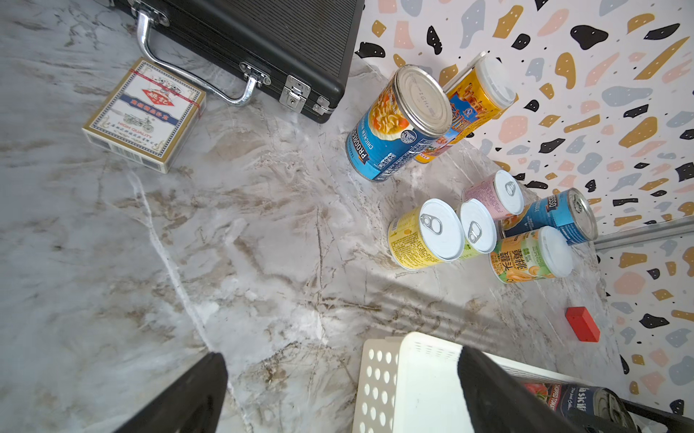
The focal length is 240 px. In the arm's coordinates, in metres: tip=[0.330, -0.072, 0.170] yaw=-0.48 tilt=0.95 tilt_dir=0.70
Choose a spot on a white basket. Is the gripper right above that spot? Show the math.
White basket: pixel (398, 385)
Spot straight below the gripper: (260, 343)
Gap right in the picture: about 0.092 m
Gap up in the picture: about -0.027 m
Picture right, in the arm's axes = (cos(yaw), sin(yaw)) = (cos(-0.48), sin(-0.48)) = (0.887, -0.462)
Picture up, in the arm's axes = (-sin(yaw), cos(yaw)) = (0.462, 0.887)
Move = gap right * picture right + gap up * picture up = 0.092 * (0.887, -0.462) + (-0.027) * (0.462, 0.887) = (0.069, -0.066) m
Goal = tip + move = (0.330, -0.072) + (0.069, -0.066) = (0.399, -0.138) m
Length of the move = sqrt(0.069^2 + (-0.066)^2) = 0.095 m
Lined up (within 0.02 m)? 0.095 >= 0.02, so no
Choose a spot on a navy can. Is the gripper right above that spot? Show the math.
Navy can: pixel (408, 118)
Spot straight below the gripper: (260, 343)
Gap right in the picture: about 0.103 m
Gap up in the picture: about 0.203 m
Picture right, in the arm's axes = (cos(yaw), sin(yaw)) = (cos(-0.48), sin(-0.48)) = (0.887, -0.462)
Picture up, in the arm's axes = (-sin(yaw), cos(yaw)) = (0.462, 0.887)
Move = gap right * picture right + gap up * picture up = 0.103 * (0.887, -0.462) + 0.203 * (0.462, 0.887) = (0.185, 0.132) m
Goal = tip + move = (0.330, -0.072) + (0.185, 0.132) = (0.515, 0.060) m
Length of the move = sqrt(0.185^2 + 0.132^2) = 0.227 m
Lined up (within 0.02 m)? 0.227 >= 0.02, so no
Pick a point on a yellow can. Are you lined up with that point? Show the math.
Yellow can: pixel (425, 235)
Spot straight below the gripper: (260, 343)
Gap right in the picture: about 0.159 m
Gap up in the picture: about 0.105 m
Picture right, in the arm's axes = (cos(yaw), sin(yaw)) = (cos(-0.48), sin(-0.48)) = (0.887, -0.462)
Picture up, in the arm's axes = (-sin(yaw), cos(yaw)) = (0.462, 0.887)
Move = gap right * picture right + gap up * picture up = 0.159 * (0.887, -0.462) + 0.105 * (0.462, 0.887) = (0.190, 0.020) m
Goal = tip + move = (0.330, -0.072) + (0.190, 0.020) = (0.520, -0.052) m
Length of the move = sqrt(0.190^2 + 0.020^2) = 0.191 m
Lined up (within 0.02 m)? 0.191 >= 0.02, so no
